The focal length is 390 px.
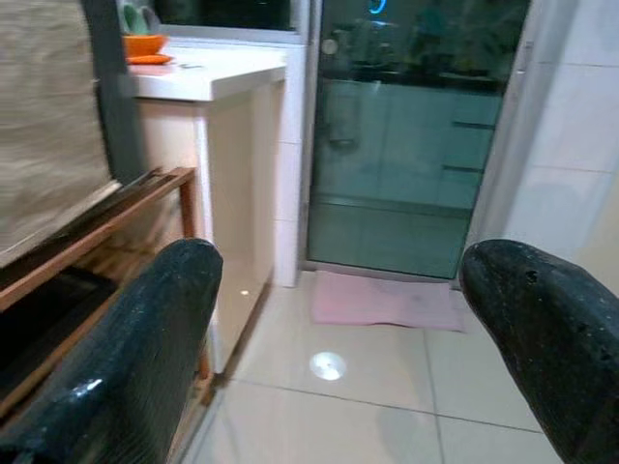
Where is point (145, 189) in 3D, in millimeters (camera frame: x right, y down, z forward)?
(-257, -59, 613)

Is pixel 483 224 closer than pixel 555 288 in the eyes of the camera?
No

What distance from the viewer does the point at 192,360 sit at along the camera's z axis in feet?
0.267

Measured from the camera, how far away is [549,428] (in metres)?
0.074

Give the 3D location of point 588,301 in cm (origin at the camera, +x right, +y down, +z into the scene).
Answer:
(4.5, 1.2, 6.3)

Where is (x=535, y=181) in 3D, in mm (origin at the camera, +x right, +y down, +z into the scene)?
(650, -134, 1132)

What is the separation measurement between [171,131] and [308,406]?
73.7 cm

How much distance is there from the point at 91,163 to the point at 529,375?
0.505 meters

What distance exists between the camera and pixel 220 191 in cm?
79.1

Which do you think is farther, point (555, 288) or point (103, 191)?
point (103, 191)

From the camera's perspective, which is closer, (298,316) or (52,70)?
(52,70)

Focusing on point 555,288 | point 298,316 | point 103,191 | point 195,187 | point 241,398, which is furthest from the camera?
point 298,316

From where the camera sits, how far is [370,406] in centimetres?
101.4

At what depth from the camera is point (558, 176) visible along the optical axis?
111.1cm

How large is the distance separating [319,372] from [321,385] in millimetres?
44

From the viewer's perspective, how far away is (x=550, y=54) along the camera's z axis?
1.049 meters

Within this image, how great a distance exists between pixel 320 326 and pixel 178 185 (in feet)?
2.478

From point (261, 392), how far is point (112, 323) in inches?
41.64

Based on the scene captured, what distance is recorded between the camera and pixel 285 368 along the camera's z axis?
43.50 inches

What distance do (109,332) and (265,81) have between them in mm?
941

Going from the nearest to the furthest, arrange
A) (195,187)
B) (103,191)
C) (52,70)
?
(52,70), (103,191), (195,187)

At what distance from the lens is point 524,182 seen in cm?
113.9

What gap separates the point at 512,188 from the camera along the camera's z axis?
1210 millimetres
